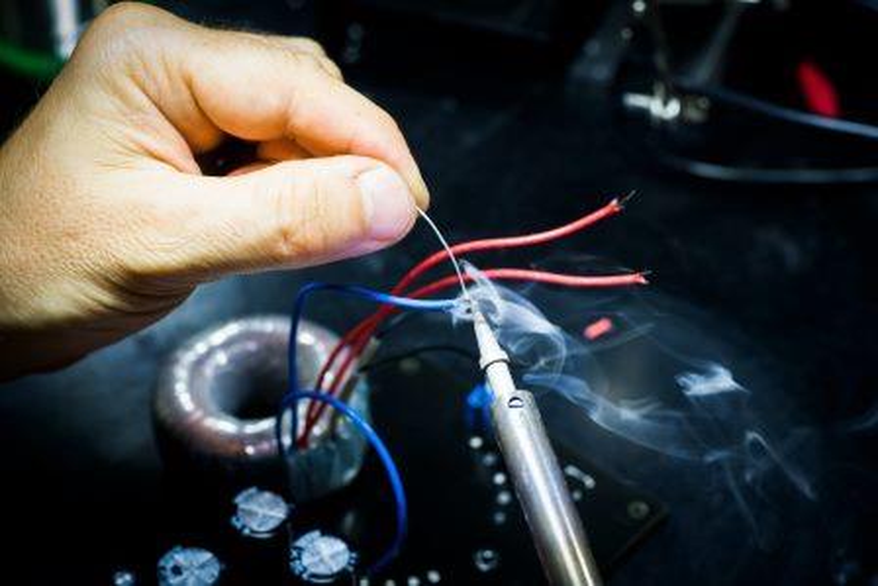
Prompt: What depth would a depth sensor at the camera report for the thin silver wire near (449,251)?
Response: I'd say 0.33 m.

Prompt: What's the length of the vector from the blue wire near (381,455) to the surface at (585,322)?
Response: It's about 0.10 m.

Prompt: depth from camera for the electronic component near (259,512)
Response: 0.36 m.

Prompt: Which object, the surface at (559,504) or the blue wire near (381,455), has more distance to the camera?
Response: The more distant is the blue wire near (381,455).

Prompt: Need the closer of the surface at (585,322) and the surface at (155,75) to the camera.
Response: the surface at (155,75)

Prompt: From this vantage point, how far off is the surface at (341,122)?
Response: About 0.37 m.

Prompt: What is the true 3D distance from the thin silver wire near (449,251) to the electronic component near (259,512)?
Response: Looks like 0.10 m.

Prompt: Determine the distance from the surface at (155,75) to the surface at (559,504).
Response: I get 0.18 m.

